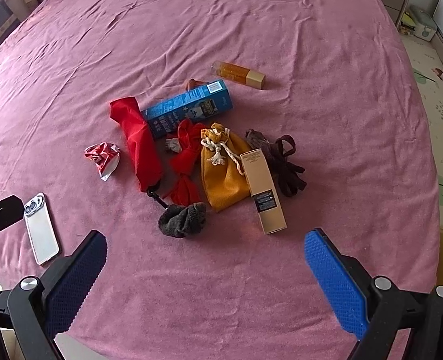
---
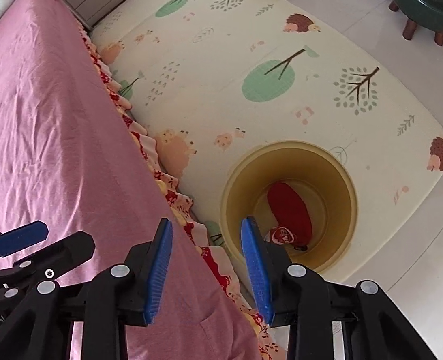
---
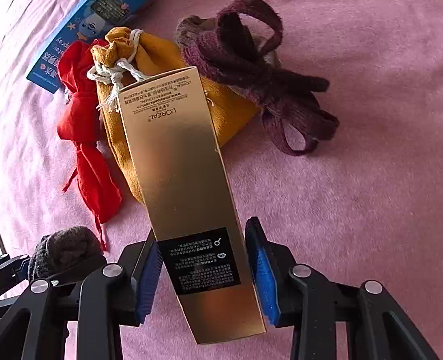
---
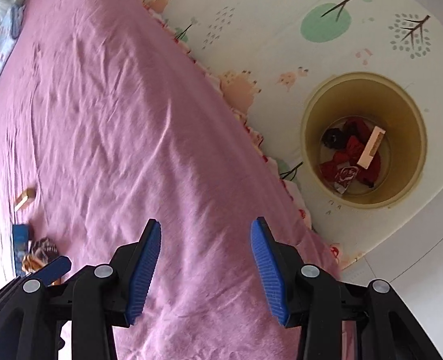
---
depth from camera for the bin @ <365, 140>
About 0.627 m

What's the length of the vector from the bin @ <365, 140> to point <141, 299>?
About 0.721 m

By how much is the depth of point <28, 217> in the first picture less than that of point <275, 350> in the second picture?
0.065 m

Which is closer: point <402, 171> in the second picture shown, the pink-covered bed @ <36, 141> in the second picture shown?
The pink-covered bed @ <36, 141> in the second picture shown

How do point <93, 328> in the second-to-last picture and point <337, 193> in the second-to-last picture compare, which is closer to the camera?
Point <93, 328> in the second-to-last picture

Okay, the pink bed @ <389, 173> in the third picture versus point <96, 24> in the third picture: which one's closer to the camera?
The pink bed @ <389, 173> in the third picture

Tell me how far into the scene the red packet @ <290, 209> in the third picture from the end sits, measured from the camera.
About 0.698 m

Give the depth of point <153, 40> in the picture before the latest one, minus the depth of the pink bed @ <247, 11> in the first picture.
-0.458 m

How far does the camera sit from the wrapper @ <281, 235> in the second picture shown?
About 0.684 m

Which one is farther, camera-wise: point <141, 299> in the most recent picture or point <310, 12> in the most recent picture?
Point <310, 12> in the most recent picture

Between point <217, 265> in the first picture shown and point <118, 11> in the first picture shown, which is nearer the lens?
Point <217, 265> in the first picture shown

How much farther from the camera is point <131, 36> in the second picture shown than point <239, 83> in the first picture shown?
0.595 m

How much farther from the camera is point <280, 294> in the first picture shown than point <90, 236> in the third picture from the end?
0.214 m

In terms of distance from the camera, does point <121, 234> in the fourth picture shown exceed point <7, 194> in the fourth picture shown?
No

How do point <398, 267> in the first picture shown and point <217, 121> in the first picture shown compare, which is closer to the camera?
Point <398, 267> in the first picture shown

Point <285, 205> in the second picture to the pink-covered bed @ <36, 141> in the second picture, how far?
About 0.646 m

